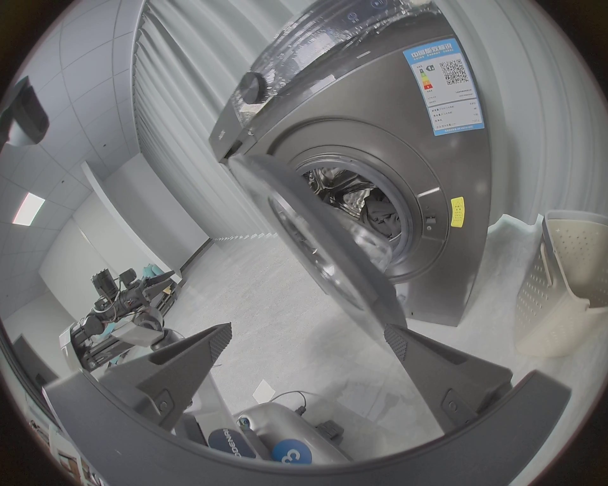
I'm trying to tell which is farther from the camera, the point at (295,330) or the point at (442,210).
point at (295,330)

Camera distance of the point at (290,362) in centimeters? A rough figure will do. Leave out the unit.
63

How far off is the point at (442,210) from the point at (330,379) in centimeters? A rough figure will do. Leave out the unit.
65

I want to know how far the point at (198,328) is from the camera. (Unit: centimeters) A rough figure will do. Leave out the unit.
122

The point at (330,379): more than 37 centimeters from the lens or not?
Yes.

